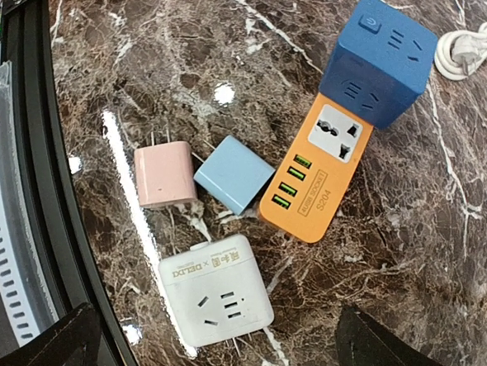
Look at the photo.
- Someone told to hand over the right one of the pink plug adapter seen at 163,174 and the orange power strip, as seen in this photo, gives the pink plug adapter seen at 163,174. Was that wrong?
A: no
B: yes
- B
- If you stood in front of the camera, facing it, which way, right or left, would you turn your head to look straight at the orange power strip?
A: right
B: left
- B
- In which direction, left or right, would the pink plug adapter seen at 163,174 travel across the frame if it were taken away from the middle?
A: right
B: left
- B
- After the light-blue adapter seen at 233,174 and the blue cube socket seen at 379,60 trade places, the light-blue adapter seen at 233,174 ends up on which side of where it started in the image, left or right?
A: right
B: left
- A
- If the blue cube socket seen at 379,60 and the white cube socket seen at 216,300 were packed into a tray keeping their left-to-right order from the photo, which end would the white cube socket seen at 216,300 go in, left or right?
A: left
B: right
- A
